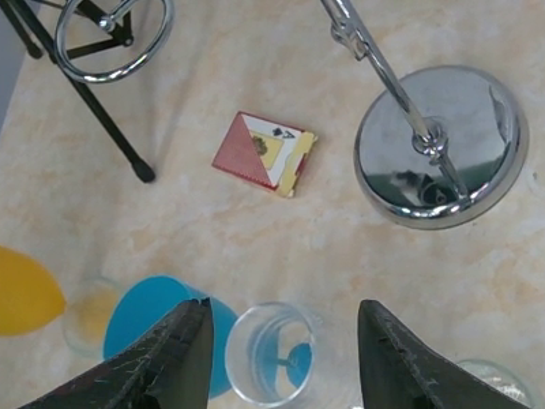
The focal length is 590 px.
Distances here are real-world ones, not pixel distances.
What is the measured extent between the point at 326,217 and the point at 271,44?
0.732 feet

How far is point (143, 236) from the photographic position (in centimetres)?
65.2

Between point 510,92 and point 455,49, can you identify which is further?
point 455,49

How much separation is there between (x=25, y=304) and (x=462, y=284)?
1.225 feet

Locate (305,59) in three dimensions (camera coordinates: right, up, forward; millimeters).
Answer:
(35, 151, 621)

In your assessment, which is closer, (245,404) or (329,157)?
(245,404)

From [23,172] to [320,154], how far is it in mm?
446

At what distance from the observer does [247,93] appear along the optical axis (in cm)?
64.7

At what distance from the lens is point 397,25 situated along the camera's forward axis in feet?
1.895

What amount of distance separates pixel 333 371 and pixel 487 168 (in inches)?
8.19

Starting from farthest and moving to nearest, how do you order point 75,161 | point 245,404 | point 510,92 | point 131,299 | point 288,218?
point 75,161, point 288,218, point 245,404, point 510,92, point 131,299

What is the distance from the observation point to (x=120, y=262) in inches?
25.86

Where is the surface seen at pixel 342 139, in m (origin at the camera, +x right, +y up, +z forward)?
(0.067, 0.061, 0.563)

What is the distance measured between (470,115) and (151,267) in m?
0.356

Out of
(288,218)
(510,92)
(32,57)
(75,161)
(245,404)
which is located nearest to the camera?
(510,92)

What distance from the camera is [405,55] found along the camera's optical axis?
0.560 m

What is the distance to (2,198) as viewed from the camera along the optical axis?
2.661 ft

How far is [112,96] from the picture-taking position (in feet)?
2.511

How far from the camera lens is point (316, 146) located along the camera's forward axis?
22.68 inches

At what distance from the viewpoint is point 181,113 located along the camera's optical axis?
0.687 meters

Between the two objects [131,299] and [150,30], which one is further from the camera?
[150,30]

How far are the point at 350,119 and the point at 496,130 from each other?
14.6 cm

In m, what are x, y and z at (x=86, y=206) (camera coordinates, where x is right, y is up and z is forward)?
(-0.223, -0.003, 0.717)
